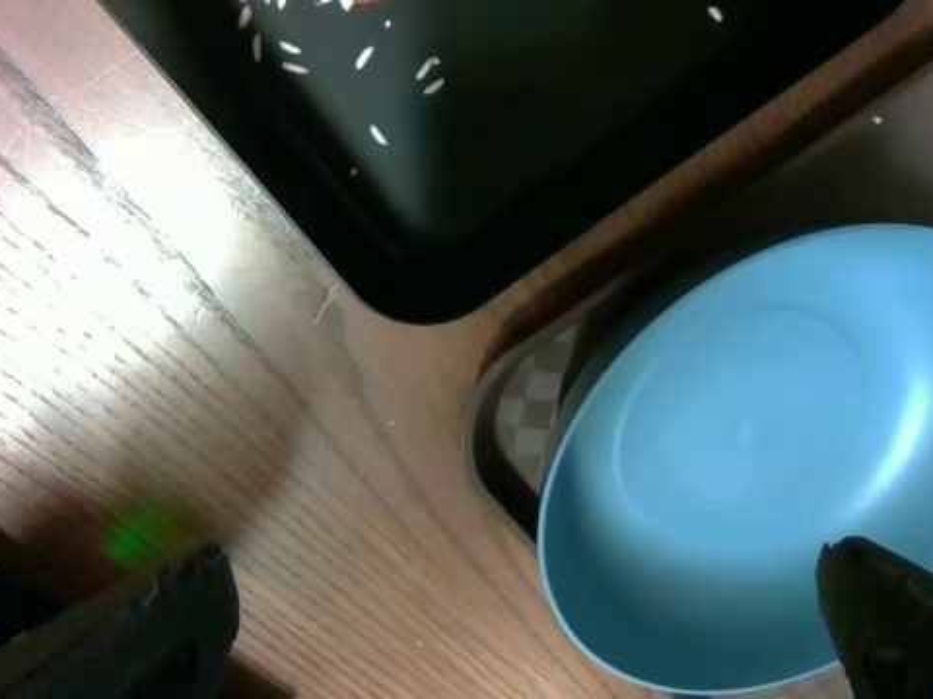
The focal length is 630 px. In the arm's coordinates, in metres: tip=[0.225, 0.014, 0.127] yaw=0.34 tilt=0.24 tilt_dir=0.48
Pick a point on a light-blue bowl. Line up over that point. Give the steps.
Light-blue bowl: at (815, 410)
Spot straight below the gripper: (442, 331)
Offset right in the image ≈ 0.161 m
Offset up in the image ≈ -0.063 m
Image right, in the arm's axes = (cos(yaw), sin(yaw)) = (cos(0.34), sin(0.34)) = (0.943, 0.333)
Image up, in the arm's axes = (-sin(yaw), cos(yaw)) = (-0.333, 0.943)
Move = offset right * image right + offset up * image up = 0.161 * (0.943, 0.333) + (-0.063) * (-0.333, 0.943) = (0.173, -0.006) m
New position = tip + move = (0.225, 0.014) + (0.173, -0.006) = (0.398, 0.008) m
Length of the move = sqrt(0.173^2 + (-0.006)^2) = 0.173 m
Lined up to begin with (within 0.02 m)? 0.173 >= 0.02, so no
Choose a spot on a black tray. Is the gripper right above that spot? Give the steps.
Black tray: at (593, 88)
Spot straight below the gripper: (442, 331)
Offset right in the image ≈ 0.055 m
Offset up in the image ≈ 0.064 m
Image right, in the arm's axes = (cos(yaw), sin(yaw)) = (cos(0.34), sin(0.34)) = (0.943, 0.333)
Image up, in the arm's axes = (-sin(yaw), cos(yaw)) = (-0.333, 0.943)
Move = offset right * image right + offset up * image up = 0.055 * (0.943, 0.333) + 0.064 * (-0.333, 0.943) = (0.031, 0.079) m
New position = tip + move = (0.225, 0.014) + (0.031, 0.079) = (0.256, 0.093) m
Length of the move = sqrt(0.031^2 + 0.079^2) = 0.085 m
Lined up (within 0.02 m)? 0.085 >= 0.02, so no
